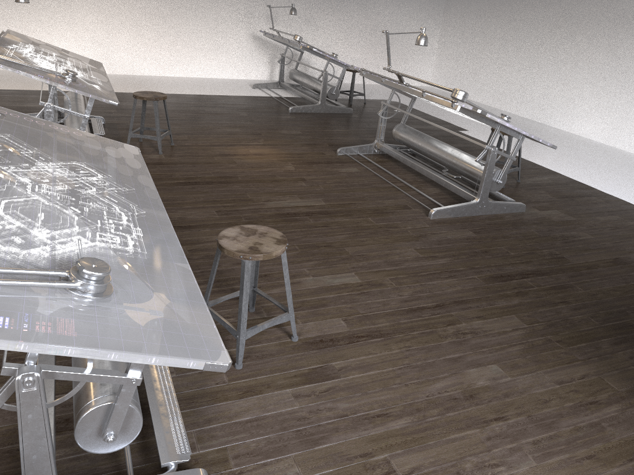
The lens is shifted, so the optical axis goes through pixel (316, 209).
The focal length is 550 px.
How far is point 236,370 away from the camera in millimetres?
2396

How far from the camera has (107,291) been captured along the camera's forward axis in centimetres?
154

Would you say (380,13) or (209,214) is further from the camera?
(380,13)

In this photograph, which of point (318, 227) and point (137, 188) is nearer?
point (137, 188)

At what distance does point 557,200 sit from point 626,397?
9.49 feet

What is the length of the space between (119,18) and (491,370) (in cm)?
815

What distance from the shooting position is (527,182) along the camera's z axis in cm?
558

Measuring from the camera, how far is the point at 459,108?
412 centimetres

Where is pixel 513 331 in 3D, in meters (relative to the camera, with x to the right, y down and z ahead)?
(1.05, 0.65, 2.92)

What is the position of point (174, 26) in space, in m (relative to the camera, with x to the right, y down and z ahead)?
(-2.34, -2.99, 9.01)

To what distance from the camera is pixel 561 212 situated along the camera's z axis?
189 inches

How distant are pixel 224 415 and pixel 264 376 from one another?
287 mm

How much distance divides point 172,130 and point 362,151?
2087 mm

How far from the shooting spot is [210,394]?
224 cm

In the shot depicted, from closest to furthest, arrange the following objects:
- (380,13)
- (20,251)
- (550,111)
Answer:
(20,251)
(550,111)
(380,13)

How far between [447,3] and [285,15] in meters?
3.35

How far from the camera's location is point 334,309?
294cm

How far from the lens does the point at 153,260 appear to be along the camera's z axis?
1859 mm

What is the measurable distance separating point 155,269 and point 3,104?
5.61 meters

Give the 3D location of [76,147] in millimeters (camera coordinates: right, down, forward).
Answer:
(-1184, -302, 2699)

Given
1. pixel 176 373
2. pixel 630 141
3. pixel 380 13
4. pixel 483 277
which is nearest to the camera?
pixel 176 373

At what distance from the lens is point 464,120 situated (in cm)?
833

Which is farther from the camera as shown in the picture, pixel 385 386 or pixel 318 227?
pixel 318 227
